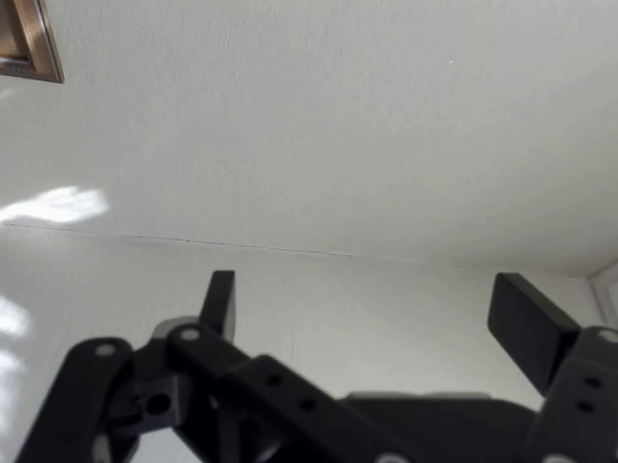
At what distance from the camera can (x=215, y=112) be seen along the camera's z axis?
0.71m

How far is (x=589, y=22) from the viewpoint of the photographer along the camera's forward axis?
0.62 metres

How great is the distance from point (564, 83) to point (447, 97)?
158mm

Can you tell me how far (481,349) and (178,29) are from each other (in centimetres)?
84.0

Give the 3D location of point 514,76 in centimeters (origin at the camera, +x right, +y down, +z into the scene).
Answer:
(28.4, -21.5, 68.3)

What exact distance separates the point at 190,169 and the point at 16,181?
13.07 inches

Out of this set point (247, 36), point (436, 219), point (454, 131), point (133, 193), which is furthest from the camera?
point (436, 219)

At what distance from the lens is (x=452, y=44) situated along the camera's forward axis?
635 millimetres

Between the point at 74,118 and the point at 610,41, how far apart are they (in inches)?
29.93

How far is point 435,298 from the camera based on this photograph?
1.07 m

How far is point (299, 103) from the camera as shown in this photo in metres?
0.71

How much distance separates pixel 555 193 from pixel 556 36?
1.180 ft

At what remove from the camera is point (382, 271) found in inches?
42.63

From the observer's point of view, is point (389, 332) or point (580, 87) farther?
point (389, 332)

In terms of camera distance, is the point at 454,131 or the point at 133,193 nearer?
the point at 454,131

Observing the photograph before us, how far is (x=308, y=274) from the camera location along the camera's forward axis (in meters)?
1.04

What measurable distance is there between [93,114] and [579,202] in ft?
2.90

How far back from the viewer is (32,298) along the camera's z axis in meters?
0.88

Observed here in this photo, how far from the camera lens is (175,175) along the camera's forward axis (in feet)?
2.75

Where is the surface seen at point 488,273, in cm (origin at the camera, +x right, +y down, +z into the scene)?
(41.4, 9.8, 113.6)

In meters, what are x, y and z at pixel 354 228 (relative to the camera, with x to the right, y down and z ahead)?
(0.093, -0.006, 0.996)

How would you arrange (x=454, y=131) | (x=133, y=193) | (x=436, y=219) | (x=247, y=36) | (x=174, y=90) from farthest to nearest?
1. (x=436, y=219)
2. (x=133, y=193)
3. (x=454, y=131)
4. (x=174, y=90)
5. (x=247, y=36)

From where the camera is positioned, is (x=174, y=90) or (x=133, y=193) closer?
(x=174, y=90)
